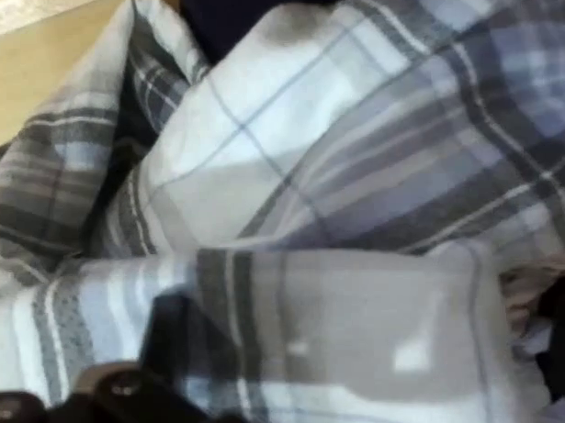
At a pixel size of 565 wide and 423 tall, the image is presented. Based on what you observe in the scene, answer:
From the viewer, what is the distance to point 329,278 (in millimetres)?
143

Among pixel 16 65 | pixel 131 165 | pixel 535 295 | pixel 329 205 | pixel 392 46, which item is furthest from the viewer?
pixel 16 65

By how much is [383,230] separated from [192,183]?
7.5cm

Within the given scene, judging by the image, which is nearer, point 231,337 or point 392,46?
point 231,337

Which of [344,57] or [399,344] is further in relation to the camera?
[344,57]

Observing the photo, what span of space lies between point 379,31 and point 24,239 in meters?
0.136

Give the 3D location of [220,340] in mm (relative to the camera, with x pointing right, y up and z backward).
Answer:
(-14, -29, -151)

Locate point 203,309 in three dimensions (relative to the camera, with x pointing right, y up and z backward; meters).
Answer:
(-0.018, -0.022, -0.151)

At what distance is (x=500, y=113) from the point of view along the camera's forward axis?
173mm

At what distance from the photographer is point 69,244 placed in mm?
242

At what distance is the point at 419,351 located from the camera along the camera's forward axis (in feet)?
0.457

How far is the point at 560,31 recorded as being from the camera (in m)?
0.180

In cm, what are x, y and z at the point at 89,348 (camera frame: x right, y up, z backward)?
(-4.6, -3.3, -15.6)

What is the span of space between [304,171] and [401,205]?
0.091ft

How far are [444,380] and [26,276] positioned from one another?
0.114 m

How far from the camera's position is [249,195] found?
0.204 meters

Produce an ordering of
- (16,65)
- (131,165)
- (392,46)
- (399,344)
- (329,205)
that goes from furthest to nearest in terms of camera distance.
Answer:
1. (16,65)
2. (131,165)
3. (392,46)
4. (329,205)
5. (399,344)

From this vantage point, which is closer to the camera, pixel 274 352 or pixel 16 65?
pixel 274 352

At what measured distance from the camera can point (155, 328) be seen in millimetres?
138

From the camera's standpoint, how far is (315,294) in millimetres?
144

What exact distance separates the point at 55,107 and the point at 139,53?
0.126 ft

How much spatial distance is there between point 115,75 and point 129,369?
167 millimetres

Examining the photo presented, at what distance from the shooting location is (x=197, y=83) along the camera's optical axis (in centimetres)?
22.3
